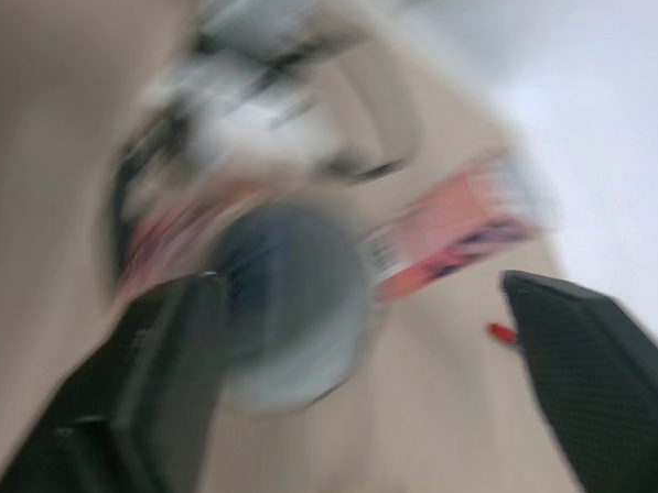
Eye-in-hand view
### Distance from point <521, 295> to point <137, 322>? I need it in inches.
3.1 in

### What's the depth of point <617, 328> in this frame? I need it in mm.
69 mm

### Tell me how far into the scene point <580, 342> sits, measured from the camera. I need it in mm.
73 mm

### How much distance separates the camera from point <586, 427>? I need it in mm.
72 mm

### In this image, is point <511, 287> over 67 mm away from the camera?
yes

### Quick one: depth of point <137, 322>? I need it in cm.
6.8 cm

